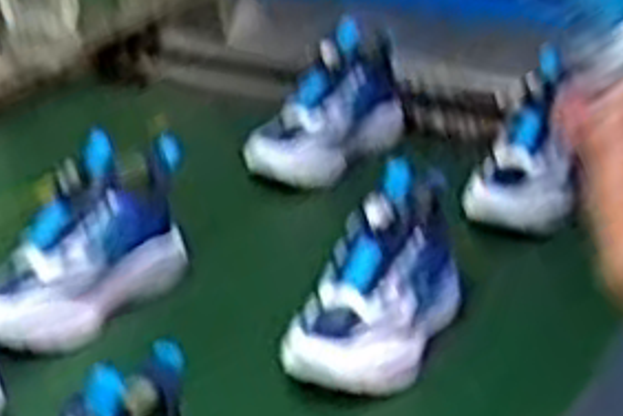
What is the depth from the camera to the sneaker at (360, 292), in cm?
108.7
